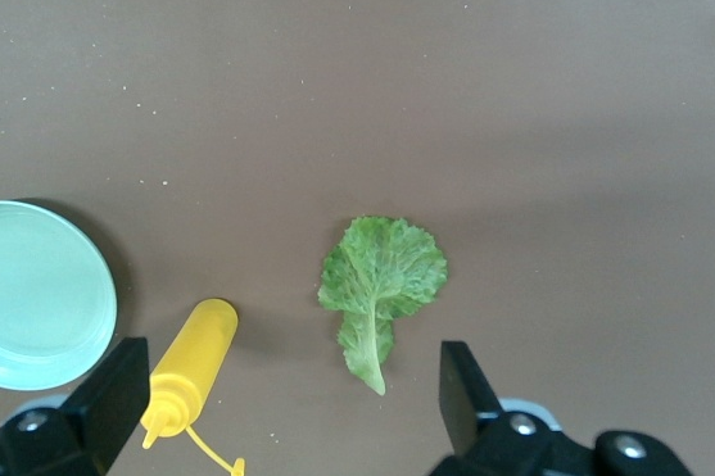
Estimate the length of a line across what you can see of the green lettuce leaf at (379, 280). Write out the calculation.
Physical size: about 13.8 cm
Opposite edges: (343, 347), (410, 224)
Apparent size = sqrt((410 - 343)^2 + (347 - 224)^2) = 140 px
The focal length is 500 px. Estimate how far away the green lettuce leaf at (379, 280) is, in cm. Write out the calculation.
Depth = focal length * physical size / apparent size = 500 * 13.8 / 140 = 49.3 cm
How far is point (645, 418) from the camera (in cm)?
51.2
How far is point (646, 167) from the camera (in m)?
0.46
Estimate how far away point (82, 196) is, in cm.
48.1
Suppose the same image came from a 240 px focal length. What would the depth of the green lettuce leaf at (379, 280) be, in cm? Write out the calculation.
Depth = focal length * physical size / apparent size = 240 * 13.8 / 140 = 23.7 cm
